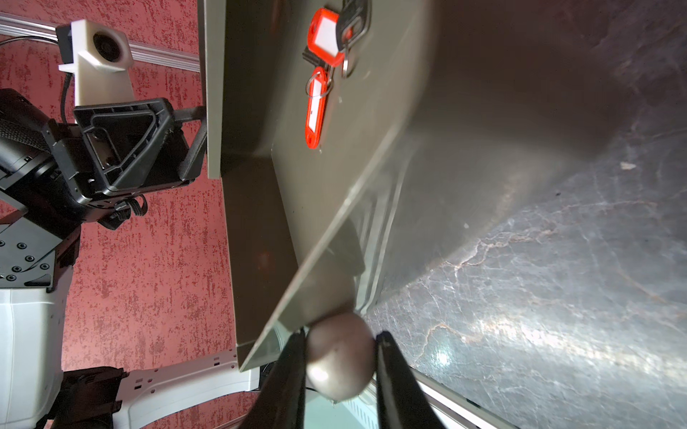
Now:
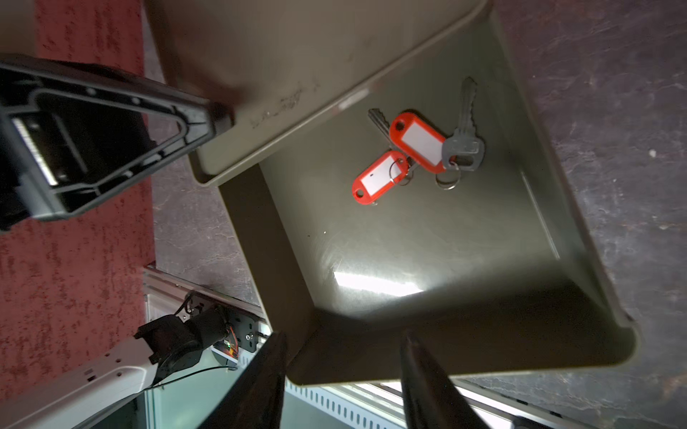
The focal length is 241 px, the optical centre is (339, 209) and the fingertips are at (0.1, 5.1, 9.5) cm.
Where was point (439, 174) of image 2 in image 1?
[343, 66]
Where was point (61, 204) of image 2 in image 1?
[107, 180]
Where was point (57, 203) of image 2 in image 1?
[106, 180]
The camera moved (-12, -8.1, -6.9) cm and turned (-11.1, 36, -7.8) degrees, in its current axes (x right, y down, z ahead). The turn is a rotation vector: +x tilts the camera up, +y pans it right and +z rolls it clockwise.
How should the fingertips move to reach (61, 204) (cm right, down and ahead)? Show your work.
Same point in image 1: (107, 180)
Lens distortion: small
Corrected for the turn = (107, 180) rotated by (11.1, -36, 7.8) degrees = (-1230, -270)
Disparity in x = -1230 - 61 = -1291 px
Pixels from centre = -1230 - 339 = -1569 px
Depth = (focal length × move right - pixels from centre × move ahead) / disparity = (241 × (-12) - (-1569) × (-6.9)) / (-1291) = (-2892 - 10826.1) / (-1291) = -13718.1 / (-1291) = 10.6 cm
Right of the camera = (x - centre x) × depth / focal length = (61 - 339) × 10.6 / 241 = -12.2 cm
Down from the camera = (y - centre y) × depth / focal length = (204 - 209) × 10.6 / 241 = -0.2 cm
Offset = (right, down, depth) - fingertips = (-12.2, -0.2, 10.6) - (0.1, 5.1, 9.5) = (-12.3, -5.3, 1.1) cm
Would the fingertips close on that exact spot? no
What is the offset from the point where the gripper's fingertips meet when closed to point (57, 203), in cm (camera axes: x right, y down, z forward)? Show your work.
Same point in image 1: (106, 180)
Lens distortion: small
Corrected for the turn = (106, 180) rotated by (11.1, -36, 7.8) degrees = (-1253, -276)
Disparity in x = -1253 - 57 = -1310 px
Pixels from centre = -1253 - 339 = -1592 px
Depth = (focal length × move right - pixels from centre × move ahead) / disparity = (241 × (-12) - (-1592) × (-6.9)) / (-1310) = (-2892 - 10984.8) / (-1310) = -13876.8 / (-1310) = 10.6 cm
Right of the camera = (x - centre x) × depth / focal length = (57 - 339) × 10.6 / 241 = -12.4 cm
Down from the camera = (y - centre y) × depth / focal length = (203 - 209) × 10.6 / 241 = -0.3 cm
Offset = (right, down, depth) - fingertips = (-12.4, -0.3, 10.6) - (0.1, 5.1, 9.5) = (-12.5, -5.4, 1.1) cm
Would the fingertips close on that exact spot? no
